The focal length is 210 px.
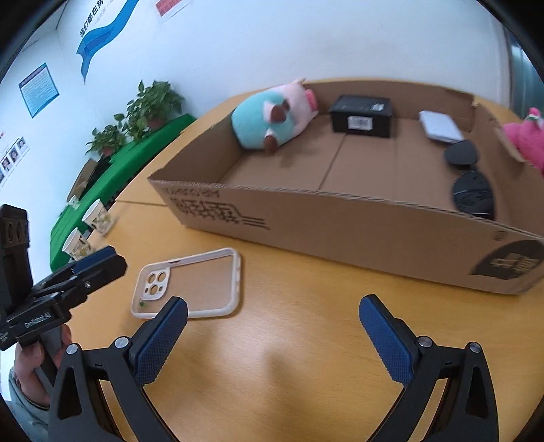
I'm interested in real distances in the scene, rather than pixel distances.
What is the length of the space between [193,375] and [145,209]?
34.6 centimetres

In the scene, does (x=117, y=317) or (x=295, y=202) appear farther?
(x=117, y=317)

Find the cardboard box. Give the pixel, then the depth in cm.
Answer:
(340,221), 12.7 cm

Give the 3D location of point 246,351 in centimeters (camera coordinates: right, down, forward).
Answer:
(-2.1, 9.4, 15.2)

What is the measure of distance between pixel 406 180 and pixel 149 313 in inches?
13.08

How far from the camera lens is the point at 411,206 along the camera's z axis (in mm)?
89

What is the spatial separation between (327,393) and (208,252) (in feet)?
0.600

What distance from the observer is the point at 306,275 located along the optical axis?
7.07 inches

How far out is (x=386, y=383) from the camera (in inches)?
4.06

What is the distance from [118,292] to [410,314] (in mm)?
364

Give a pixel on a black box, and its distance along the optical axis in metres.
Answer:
(362, 116), 0.259 metres

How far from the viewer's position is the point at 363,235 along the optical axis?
12.8 cm

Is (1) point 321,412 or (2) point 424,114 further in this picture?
(2) point 424,114

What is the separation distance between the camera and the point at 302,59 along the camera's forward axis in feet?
2.057

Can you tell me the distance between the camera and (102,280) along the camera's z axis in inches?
4.66

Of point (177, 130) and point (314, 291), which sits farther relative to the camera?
point (177, 130)

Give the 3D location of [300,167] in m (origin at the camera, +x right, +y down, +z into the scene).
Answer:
(0.039, -0.093, 0.272)

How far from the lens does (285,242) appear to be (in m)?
0.185

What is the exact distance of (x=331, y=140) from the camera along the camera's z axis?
0.298 meters
